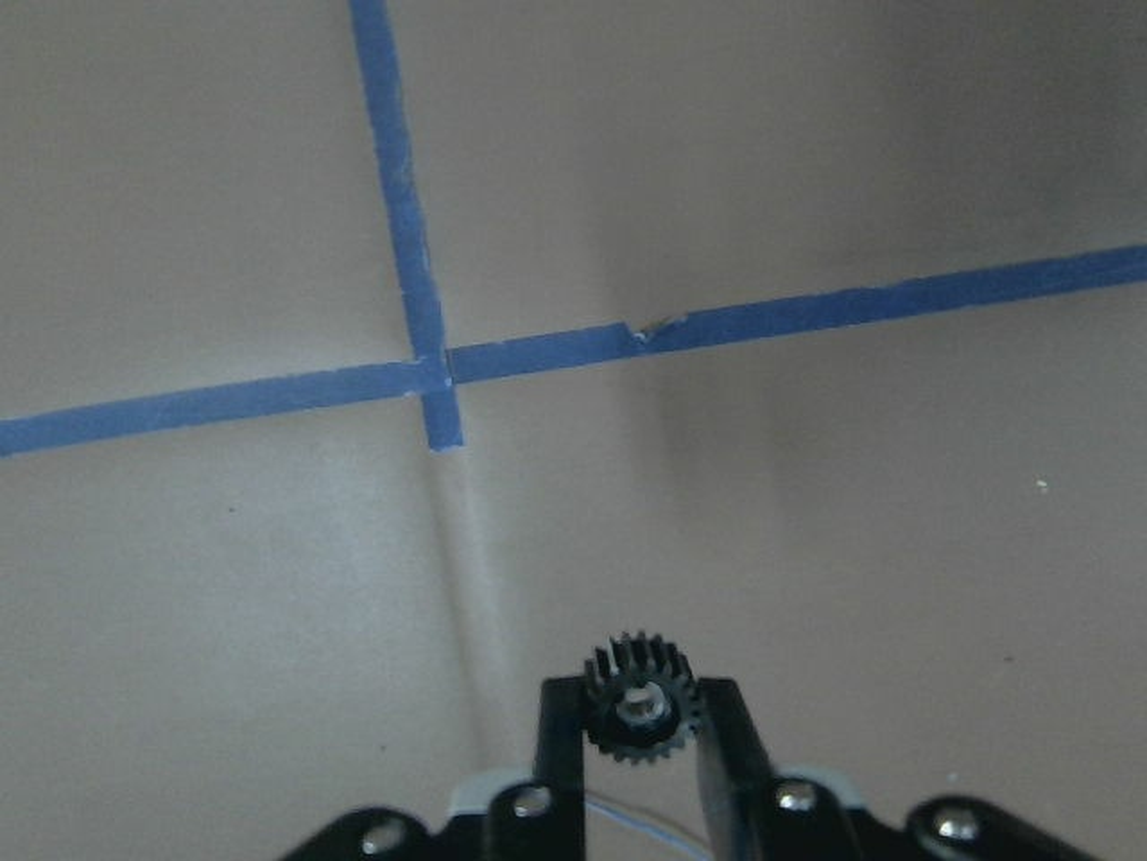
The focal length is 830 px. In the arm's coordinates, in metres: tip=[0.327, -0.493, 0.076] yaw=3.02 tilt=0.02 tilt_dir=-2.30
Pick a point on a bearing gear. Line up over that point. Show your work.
Bearing gear: pixel (635, 693)
Spot straight below the gripper: (638, 730)
Error right in the picture ≈ -0.001 m
Error up in the picture ≈ 0.011 m
Picture right, in the arm's axes = (cos(yaw), sin(yaw)) = (cos(3.02), sin(3.02)) = (-0.993, 0.121)
Picture up, in the arm's axes = (-sin(yaw), cos(yaw)) = (-0.121, -0.993)
Move = error right × picture right + error up × picture up = -0.001 × (-0.993, 0.121) + 0.011 × (-0.121, -0.993) = (0.000, -0.011) m
New position = tip + move = (0.327, -0.493) + (0.000, -0.011) = (0.327, -0.504) m
Distance to move = √(0.000² + (-0.011)²) = 0.011 m
Lined up before moving (within 0.02 m)? 0.011 < 0.02, so yes
